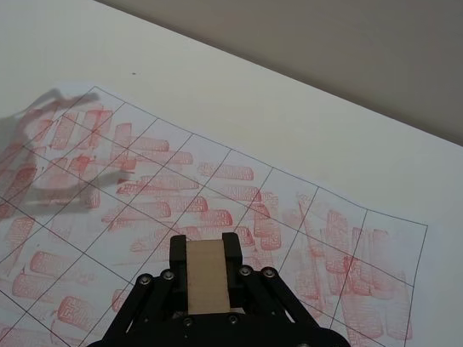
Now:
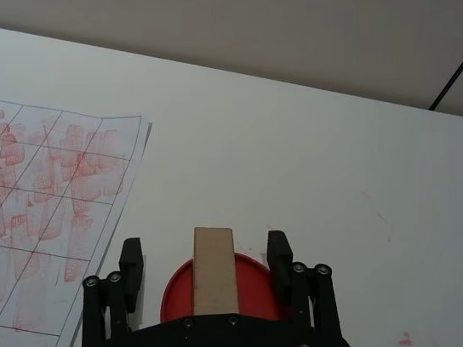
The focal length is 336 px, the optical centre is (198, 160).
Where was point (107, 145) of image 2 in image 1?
[379, 252]
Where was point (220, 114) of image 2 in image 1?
out of view
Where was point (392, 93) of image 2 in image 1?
out of view
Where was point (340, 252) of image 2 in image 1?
out of view
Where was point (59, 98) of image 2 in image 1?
[312, 167]
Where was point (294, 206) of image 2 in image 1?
out of view
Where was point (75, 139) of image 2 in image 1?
[338, 232]
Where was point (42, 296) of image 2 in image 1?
out of view
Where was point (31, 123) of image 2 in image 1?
[284, 195]
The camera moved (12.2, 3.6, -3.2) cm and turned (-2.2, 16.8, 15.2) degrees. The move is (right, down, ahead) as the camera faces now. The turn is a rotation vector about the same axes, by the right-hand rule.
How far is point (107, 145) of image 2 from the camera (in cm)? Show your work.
Match in image 1: (379, 252)
Lens distortion: small
Without the rotation = (379, 252) rotated by (2.2, -16.8, -15.2) degrees = (280, 197)
Parallax in x = 280 - 107 = 173 px
Pixels from centre = 280 - 198 = 82 px
Depth = (focal length * move right - pixels from centre * move ahead) / parallax = (336 * 12.2 - 82 * (-3.2)) / 173 = (4099.2 - (-262.4)) / 173 = 4361.6 / 173 = 25.2 cm
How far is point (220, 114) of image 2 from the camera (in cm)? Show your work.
Match in image 1: out of view, so can't triangulate
Depth by eye ~ 28.5 cm
